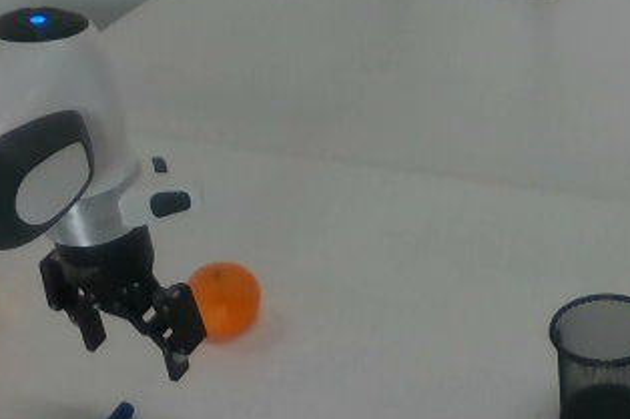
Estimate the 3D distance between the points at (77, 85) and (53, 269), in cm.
23.4
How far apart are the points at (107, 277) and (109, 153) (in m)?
0.12
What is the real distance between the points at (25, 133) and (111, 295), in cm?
23.0
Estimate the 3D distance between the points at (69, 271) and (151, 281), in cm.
6.8
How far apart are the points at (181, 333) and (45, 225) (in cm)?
19.6
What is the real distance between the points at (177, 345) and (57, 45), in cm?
29.1
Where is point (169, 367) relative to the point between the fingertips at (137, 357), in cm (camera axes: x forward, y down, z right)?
-3.8, 0.5, 3.5
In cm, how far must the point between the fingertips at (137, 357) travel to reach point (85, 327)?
5.3
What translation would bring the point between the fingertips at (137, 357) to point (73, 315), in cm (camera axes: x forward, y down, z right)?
-1.7, -3.9, -5.3
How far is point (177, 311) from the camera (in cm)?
99.4
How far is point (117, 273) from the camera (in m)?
0.97
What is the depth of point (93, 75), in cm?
86.9
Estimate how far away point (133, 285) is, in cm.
99.6
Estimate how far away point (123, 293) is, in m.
1.01
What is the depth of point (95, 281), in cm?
97.5
